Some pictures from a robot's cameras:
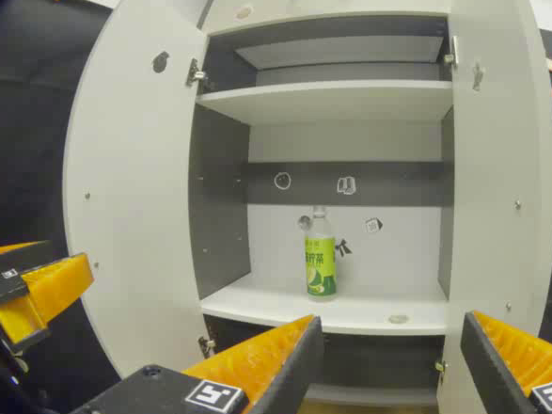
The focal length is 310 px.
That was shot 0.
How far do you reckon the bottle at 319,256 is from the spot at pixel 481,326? About 475 mm
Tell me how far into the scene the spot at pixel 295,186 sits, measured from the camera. About 684 mm
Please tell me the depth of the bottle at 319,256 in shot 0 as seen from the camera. About 575 mm
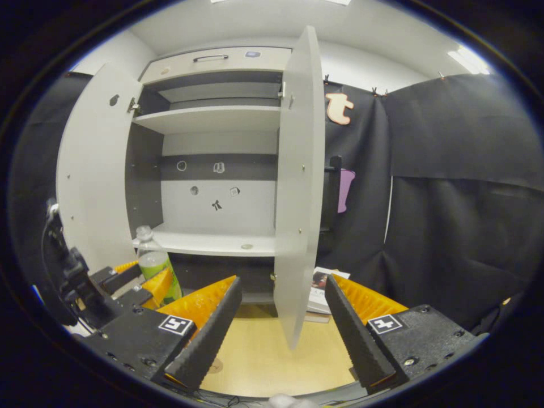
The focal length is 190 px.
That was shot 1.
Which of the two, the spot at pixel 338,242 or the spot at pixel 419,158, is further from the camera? The spot at pixel 338,242
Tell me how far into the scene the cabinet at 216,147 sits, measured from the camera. About 616 mm
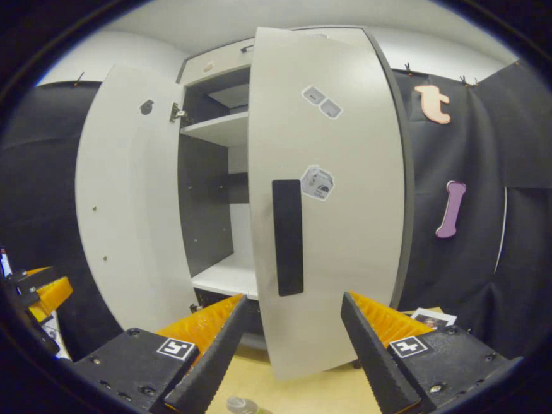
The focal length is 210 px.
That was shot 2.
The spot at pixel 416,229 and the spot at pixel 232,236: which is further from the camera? The spot at pixel 416,229
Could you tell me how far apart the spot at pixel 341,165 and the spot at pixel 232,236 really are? About 483 mm
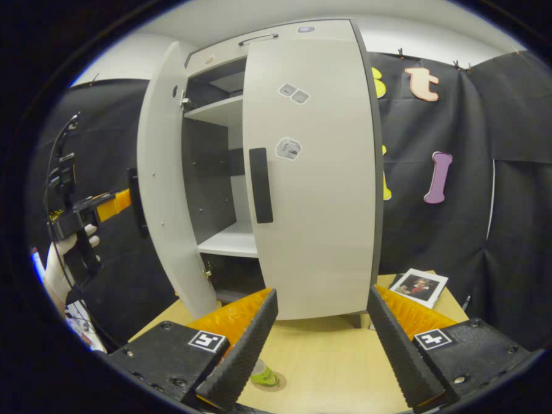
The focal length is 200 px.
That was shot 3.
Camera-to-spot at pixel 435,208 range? About 762 mm
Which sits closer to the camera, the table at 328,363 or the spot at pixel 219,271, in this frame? The table at 328,363
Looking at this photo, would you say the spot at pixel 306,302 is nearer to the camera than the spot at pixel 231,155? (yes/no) Yes
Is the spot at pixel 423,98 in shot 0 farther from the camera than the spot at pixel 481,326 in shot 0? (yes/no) Yes
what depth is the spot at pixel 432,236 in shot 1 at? About 690 mm
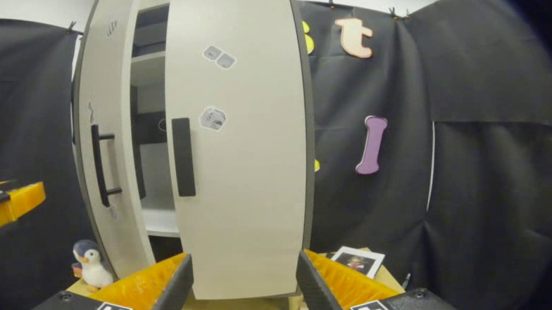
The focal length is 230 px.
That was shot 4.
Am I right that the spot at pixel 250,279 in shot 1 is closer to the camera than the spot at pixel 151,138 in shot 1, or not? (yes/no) No
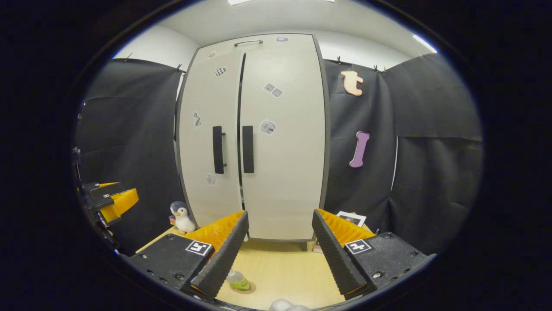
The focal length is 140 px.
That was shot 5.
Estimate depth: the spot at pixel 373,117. About 857 mm
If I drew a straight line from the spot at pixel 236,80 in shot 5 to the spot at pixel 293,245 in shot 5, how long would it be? About 859 mm
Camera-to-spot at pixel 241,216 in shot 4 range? About 407 mm
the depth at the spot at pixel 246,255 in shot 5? About 506 mm
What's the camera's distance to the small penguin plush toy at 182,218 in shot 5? About 584 mm
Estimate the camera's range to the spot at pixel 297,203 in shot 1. About 277 mm
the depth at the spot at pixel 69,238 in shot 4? About 749 mm
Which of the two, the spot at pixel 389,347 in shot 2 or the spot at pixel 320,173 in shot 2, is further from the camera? The spot at pixel 320,173 in shot 2
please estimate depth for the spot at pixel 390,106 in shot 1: About 886 mm
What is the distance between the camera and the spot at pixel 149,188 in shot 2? About 363 mm
